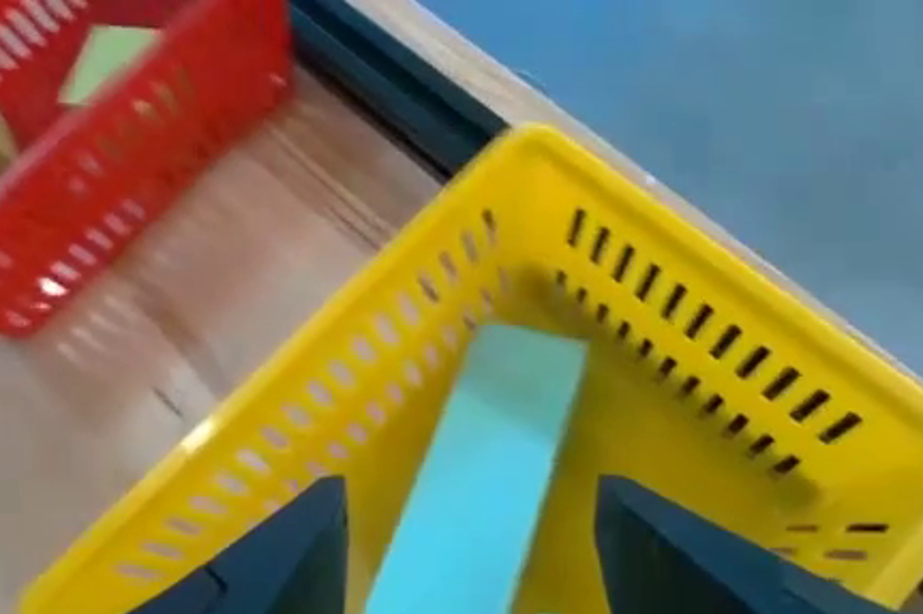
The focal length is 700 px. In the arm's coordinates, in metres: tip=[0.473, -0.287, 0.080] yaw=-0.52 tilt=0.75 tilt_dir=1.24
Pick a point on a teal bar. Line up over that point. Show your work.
Teal bar: at (470, 514)
Going straight down, the gripper lands at: (500, 551)
Error right in the image ≈ -0.007 m
Error up in the image ≈ 0.009 m
Image right, in the arm's axes = (cos(yaw), sin(yaw)) = (cos(-0.52), sin(-0.52)) = (0.868, -0.497)
Image up, in the arm's axes = (-sin(yaw), cos(yaw)) = (0.497, 0.868)
Move = error right × image right + error up × image up = -0.007 × (0.868, -0.497) + 0.009 × (0.497, 0.868) = (-0.002, 0.011) m
Target = tip + move = (0.473, -0.287) + (-0.002, 0.011) = (0.471, -0.276) m
Distance to move = √((-0.002)² + 0.011²) = 0.011 m
Lined up before the move (within 0.02 m)? 0.011 < 0.02, so yes
